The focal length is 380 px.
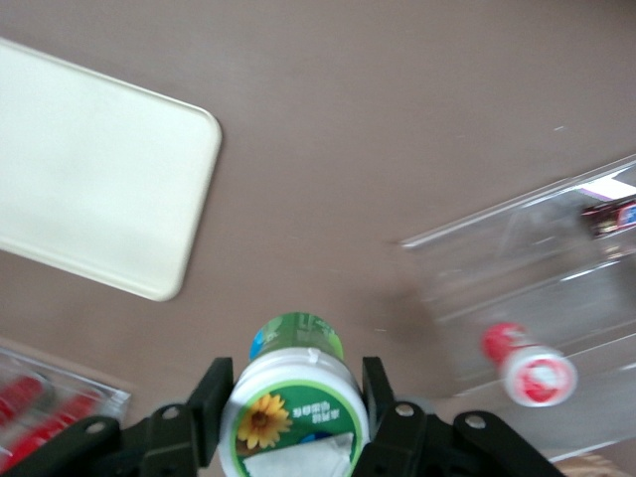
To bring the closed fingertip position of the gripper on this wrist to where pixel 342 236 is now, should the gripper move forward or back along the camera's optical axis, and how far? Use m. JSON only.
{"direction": "forward", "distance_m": 0.357}

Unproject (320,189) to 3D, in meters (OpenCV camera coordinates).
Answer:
(-0.003, -0.065, 0.504)

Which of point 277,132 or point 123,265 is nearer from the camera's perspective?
point 277,132

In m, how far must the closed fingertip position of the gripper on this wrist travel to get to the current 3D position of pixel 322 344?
0.017

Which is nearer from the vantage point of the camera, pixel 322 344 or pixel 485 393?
pixel 322 344

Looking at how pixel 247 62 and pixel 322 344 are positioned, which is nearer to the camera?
pixel 322 344

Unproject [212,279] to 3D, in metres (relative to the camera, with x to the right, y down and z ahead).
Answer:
(-0.153, 0.056, 0.529)

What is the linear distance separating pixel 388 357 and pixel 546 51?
443mm

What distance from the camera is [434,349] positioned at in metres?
0.530

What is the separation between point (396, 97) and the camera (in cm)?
48.3

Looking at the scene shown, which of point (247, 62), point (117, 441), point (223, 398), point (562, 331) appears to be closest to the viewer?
point (117, 441)

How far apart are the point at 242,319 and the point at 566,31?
0.554 meters

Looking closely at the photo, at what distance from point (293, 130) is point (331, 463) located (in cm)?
42.4

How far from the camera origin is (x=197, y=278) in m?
0.530

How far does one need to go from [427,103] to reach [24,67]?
52.4 cm

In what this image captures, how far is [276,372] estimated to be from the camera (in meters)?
0.132

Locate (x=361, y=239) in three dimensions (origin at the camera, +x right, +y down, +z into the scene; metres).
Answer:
(0.051, 0.001, 0.512)

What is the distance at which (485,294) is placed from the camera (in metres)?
0.515

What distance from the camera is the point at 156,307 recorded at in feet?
1.768

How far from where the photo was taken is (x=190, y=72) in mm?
488

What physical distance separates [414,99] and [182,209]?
1.100ft

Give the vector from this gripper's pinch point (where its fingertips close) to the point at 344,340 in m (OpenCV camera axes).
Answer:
(0.040, 0.088, 0.378)

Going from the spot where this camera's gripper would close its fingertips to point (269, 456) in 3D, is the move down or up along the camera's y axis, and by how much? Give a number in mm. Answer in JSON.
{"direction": "down", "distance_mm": 21}

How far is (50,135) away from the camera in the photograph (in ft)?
1.661

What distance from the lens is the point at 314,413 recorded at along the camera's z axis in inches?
5.16

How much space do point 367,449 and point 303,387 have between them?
0.053m

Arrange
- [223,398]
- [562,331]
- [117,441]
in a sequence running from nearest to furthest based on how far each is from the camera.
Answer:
[117,441] → [223,398] → [562,331]
